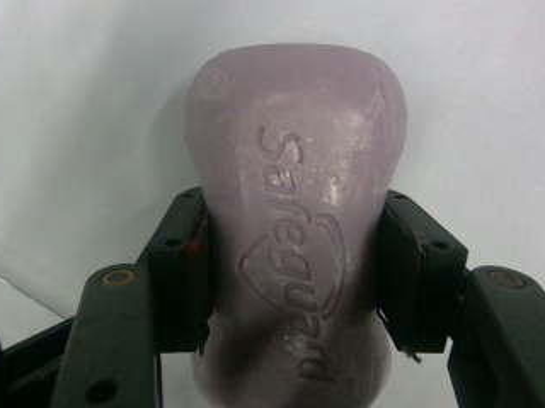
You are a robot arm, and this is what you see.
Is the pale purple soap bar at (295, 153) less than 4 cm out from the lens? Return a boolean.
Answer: false
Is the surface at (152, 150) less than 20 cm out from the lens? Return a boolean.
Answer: true
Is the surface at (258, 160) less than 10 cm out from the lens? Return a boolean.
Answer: true
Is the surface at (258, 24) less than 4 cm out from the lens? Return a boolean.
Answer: false
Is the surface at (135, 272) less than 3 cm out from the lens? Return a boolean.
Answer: false
